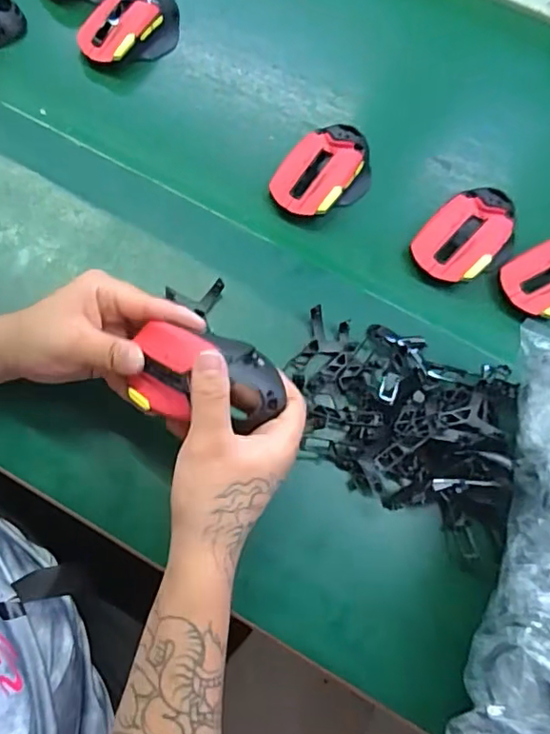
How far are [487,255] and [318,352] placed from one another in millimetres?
170

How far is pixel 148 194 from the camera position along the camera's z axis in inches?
20.56

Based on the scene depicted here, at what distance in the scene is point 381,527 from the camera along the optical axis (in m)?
0.477

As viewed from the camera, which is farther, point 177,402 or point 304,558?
point 304,558

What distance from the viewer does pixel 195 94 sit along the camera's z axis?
582mm

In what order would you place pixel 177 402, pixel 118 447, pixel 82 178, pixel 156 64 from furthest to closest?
1. pixel 156 64
2. pixel 82 178
3. pixel 118 447
4. pixel 177 402

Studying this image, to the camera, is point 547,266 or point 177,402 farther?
point 547,266

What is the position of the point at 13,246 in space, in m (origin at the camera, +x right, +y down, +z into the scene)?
(-0.247, -0.112, 0.473)

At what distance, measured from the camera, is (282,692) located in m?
1.102

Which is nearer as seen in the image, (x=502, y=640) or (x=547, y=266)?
(x=502, y=640)

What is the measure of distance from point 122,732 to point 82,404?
240 millimetres

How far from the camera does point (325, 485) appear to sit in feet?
1.563

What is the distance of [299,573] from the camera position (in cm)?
45.5

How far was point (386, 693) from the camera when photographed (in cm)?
43.3

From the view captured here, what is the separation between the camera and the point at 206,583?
0.329 meters

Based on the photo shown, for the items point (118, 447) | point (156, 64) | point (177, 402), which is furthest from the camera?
point (156, 64)

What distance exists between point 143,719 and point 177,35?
629 millimetres

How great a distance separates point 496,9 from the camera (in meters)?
0.658

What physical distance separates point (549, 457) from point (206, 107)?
446 millimetres

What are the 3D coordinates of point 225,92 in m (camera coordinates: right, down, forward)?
(-0.063, -0.285, 0.592)

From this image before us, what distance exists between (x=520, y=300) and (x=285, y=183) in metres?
0.230

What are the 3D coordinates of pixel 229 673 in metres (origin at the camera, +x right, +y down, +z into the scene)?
(-0.111, 0.635, 1.120)

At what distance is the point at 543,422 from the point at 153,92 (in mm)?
466
